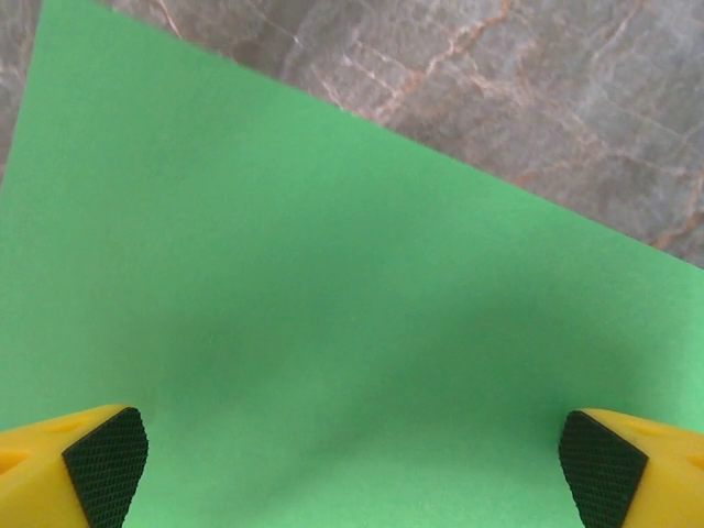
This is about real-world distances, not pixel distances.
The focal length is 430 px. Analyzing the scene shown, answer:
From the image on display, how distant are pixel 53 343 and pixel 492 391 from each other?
0.100m

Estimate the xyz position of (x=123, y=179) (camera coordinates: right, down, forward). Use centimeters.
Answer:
(-4.7, -1.8, 9.0)

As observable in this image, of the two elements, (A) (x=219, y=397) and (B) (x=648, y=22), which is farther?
(A) (x=219, y=397)

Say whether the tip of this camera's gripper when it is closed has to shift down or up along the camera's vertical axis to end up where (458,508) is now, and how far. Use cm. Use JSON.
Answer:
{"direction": "down", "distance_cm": 2.1}

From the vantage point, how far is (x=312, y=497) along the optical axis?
3.99 inches

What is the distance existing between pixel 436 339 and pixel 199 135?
0.211ft

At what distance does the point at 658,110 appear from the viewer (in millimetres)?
79

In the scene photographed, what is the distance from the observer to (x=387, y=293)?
0.090m

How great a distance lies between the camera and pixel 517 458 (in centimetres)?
9.5

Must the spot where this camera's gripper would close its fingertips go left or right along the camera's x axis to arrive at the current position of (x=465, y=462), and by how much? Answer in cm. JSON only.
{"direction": "right", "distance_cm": 2.5}

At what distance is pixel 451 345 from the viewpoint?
0.091 metres

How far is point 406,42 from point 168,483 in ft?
0.367

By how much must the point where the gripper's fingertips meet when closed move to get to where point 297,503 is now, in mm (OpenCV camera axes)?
(-13, 22, 8)

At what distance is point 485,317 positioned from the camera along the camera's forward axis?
90mm

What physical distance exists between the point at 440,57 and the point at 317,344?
0.062m

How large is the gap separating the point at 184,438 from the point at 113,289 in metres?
0.038

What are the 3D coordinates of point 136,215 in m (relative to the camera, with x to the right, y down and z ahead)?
(-0.045, -0.011, 0.092)

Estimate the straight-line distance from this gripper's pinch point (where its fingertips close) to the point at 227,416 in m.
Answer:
0.029

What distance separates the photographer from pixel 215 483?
103mm

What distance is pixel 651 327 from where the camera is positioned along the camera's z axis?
3.43 inches

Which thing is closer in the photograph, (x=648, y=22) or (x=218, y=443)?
(x=648, y=22)

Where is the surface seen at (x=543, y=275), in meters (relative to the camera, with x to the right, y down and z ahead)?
(0.040, 0.002, 0.087)

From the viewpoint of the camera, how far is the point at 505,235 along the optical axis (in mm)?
86

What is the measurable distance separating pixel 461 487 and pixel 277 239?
0.069m
